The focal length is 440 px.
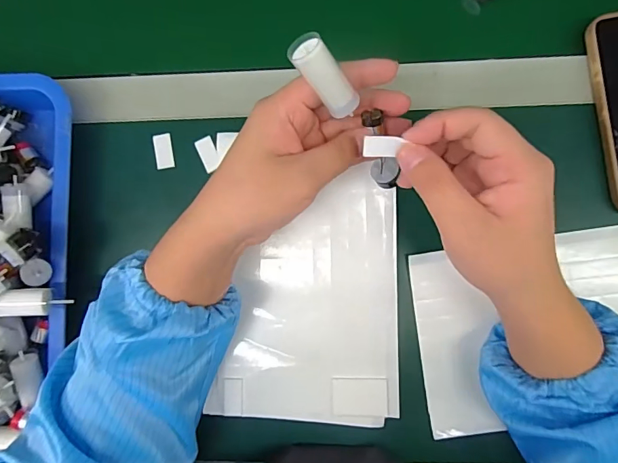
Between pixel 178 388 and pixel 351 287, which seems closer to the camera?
pixel 178 388

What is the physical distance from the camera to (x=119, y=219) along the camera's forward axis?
0.376 metres

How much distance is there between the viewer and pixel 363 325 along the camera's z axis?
370 millimetres

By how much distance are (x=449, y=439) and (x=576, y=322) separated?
15.1 centimetres

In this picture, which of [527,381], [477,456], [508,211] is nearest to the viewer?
[508,211]

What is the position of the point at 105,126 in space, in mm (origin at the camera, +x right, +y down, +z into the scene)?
(-176, -91, 375)

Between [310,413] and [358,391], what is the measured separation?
0.145ft

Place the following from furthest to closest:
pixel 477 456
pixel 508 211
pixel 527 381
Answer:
pixel 477 456
pixel 527 381
pixel 508 211

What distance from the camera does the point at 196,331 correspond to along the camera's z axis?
28.4cm

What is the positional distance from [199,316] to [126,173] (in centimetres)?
16.2

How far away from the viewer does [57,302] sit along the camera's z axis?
351mm

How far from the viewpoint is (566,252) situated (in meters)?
0.375

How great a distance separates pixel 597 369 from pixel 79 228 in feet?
1.278

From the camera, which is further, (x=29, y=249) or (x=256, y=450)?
(x=256, y=450)

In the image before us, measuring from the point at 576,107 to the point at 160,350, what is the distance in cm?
37.9

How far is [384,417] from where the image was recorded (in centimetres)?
36.3

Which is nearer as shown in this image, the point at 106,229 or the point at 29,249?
the point at 29,249

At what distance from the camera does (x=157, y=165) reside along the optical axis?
1.257 ft

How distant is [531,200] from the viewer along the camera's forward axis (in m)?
0.240

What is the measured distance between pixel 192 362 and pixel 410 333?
173 mm

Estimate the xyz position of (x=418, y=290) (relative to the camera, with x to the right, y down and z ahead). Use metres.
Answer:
(0.090, 0.048, 0.365)

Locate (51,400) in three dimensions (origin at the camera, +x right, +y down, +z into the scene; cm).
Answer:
(-17.4, 11.4, 30.3)

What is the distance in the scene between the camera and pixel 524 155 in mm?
241
